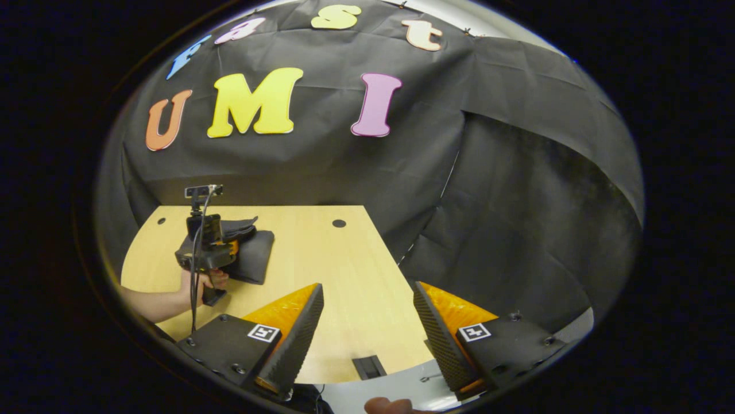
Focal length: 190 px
Question: Is the gap between the camera and point column 337, row 319 smaller than 0.21 m?
Answer: No

Question: Give an estimate of the distance between point column 372, row 226 and point column 422, row 238.
Answer: 0.495 m

Question: how far away is point column 436, row 119 from the camera in this shot
Answer: 0.695 m

Question: What's the camera's distance to point column 372, row 226?
Answer: 0.751 m

Question: Guess how far point column 232, row 302 is from the lens.
Answer: 0.331 m

Question: How far back from the lens is point column 422, row 238?
Answer: 1.105 m

Question: What's the depth to point column 291, row 179?
Answer: 0.700 m

Question: Estimate the distance from the camera to point column 519, row 248.
Answer: 0.561 m

